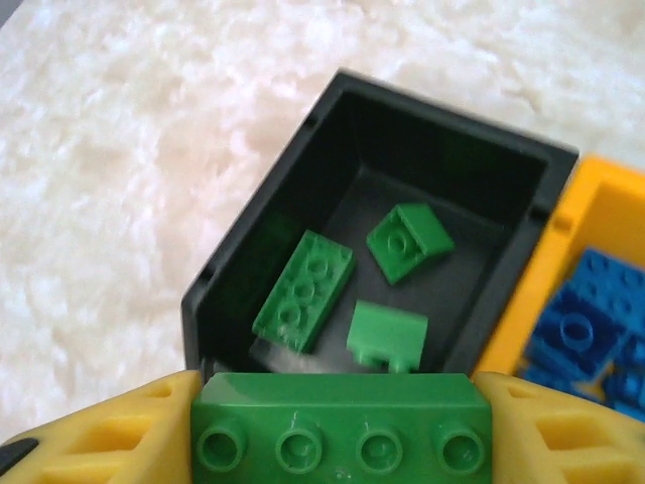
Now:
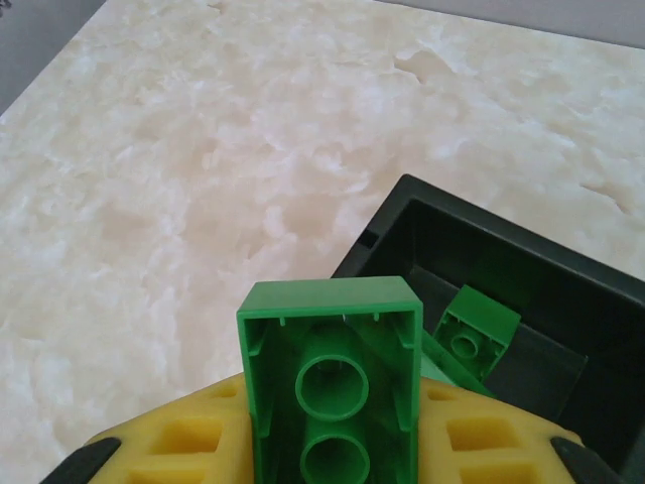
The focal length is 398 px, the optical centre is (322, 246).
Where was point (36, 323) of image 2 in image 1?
[26, 250]
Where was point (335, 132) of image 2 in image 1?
[289, 62]
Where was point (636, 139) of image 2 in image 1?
[547, 50]
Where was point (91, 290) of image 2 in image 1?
[75, 218]
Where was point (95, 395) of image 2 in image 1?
[87, 304]
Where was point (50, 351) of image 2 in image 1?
[42, 272]
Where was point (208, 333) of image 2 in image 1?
[185, 241]
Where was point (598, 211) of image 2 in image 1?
[515, 111]
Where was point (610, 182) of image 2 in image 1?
[525, 87]
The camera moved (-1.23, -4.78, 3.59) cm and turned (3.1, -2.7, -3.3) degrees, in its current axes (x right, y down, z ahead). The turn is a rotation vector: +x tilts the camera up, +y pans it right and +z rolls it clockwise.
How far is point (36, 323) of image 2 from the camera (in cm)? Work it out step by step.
Match in image 1: (26, 250)
Lens distortion: small
Corrected for the turn = (26, 250) rotated by (-3.1, 2.7, 3.3) degrees = (54, 255)
Shift in y = 255 - 323 = -68 px
Pixels from centre = 255 - 246 = 9 px
Depth = (focal length * move down - pixels from centre * move ahead) / shift = (398 * (-4.78) - 9 * 3.59) / (-68) = (-1902.44 - 32.31) / (-68) = -1934.75 / (-68) = 28.5 cm
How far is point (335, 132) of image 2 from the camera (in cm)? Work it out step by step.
Match in image 1: (289, 62)
Lens distortion: small
Corrected for the turn = (289, 62) rotated by (-3.1, 2.7, 3.3) degrees = (318, 87)
Shift in y = 87 - 132 = -45 px
Pixels from centre = 87 - 246 = -159 px
Depth = (focal length * move down - pixels from centre * move ahead) / shift = (398 * (-4.78) - (-159) * 3.59) / (-45) = (-1902.44 - (-570.81)) / (-45) = -1331.63 / (-45) = 29.6 cm
